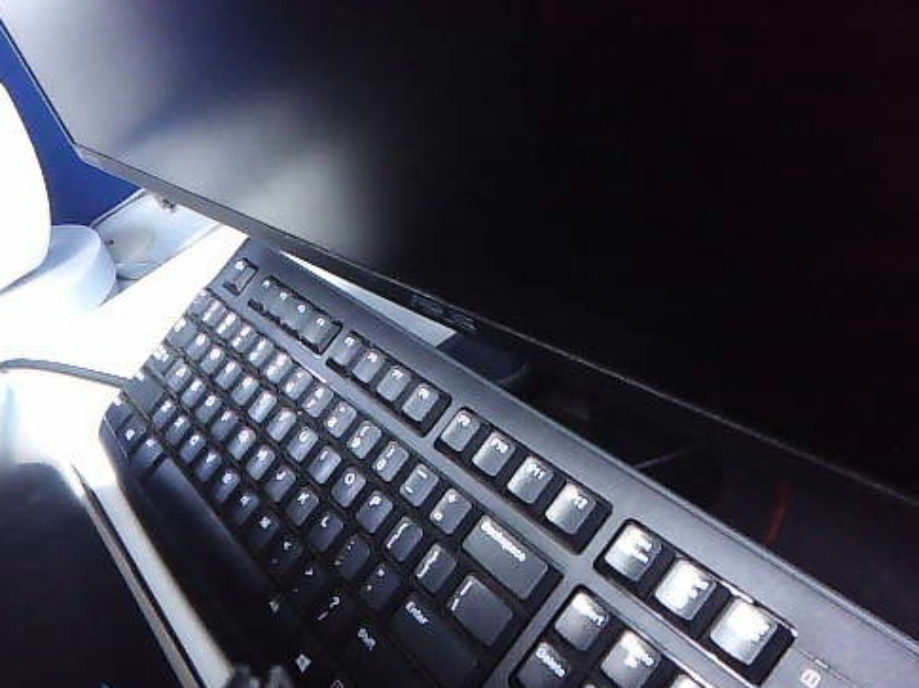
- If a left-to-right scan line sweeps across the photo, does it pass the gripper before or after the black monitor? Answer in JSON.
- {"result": "before"}
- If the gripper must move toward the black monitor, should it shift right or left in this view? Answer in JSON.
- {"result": "right"}
